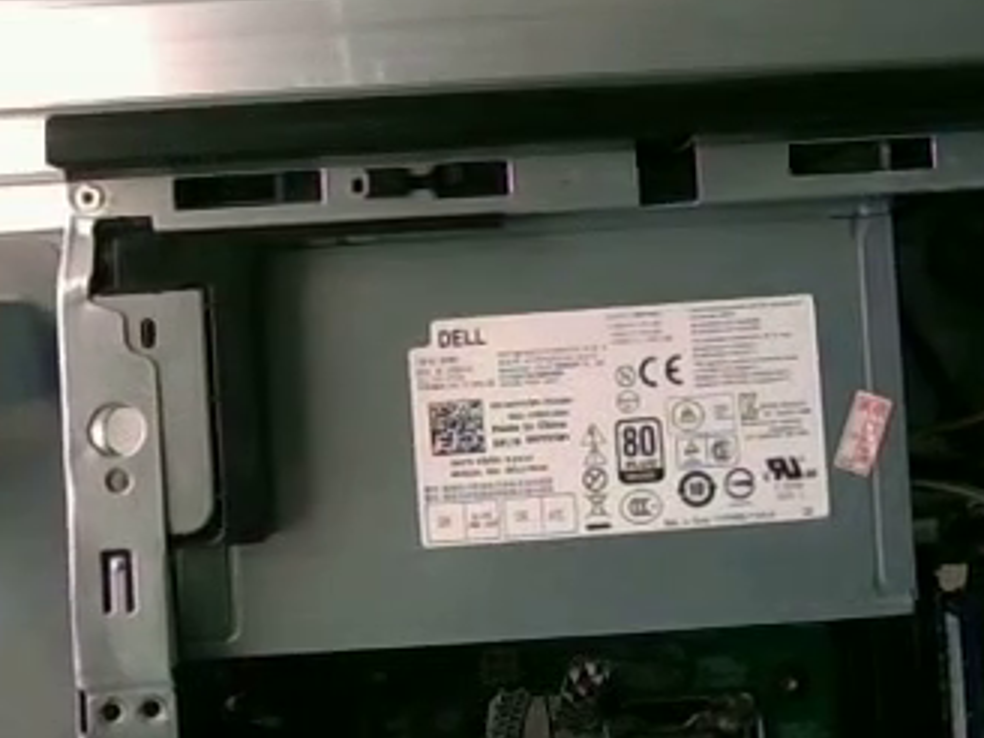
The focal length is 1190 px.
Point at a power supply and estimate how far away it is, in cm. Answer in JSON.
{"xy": [571, 442], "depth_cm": 22.3}
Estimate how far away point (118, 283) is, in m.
0.211
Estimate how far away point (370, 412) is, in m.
0.223
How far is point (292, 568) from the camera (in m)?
0.221
